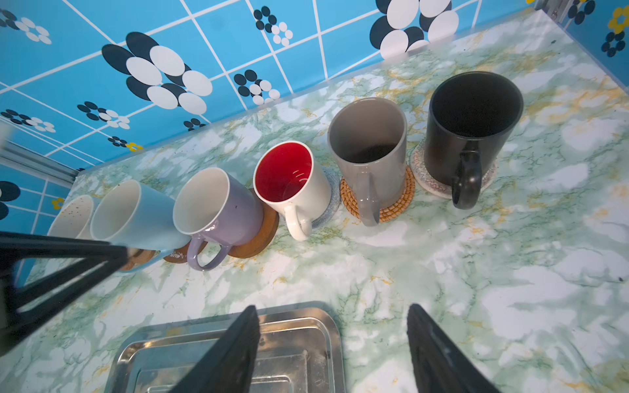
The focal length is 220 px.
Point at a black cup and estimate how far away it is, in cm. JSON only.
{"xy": [477, 102], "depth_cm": 25.0}
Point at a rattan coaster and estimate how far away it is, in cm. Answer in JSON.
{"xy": [394, 210], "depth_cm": 29.6}
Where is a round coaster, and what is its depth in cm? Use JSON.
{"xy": [435, 187], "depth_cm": 29.1}
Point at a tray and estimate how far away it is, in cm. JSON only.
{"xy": [298, 359], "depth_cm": 26.1}
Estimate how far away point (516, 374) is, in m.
0.205
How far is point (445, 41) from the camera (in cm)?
41.0
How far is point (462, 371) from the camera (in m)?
0.057
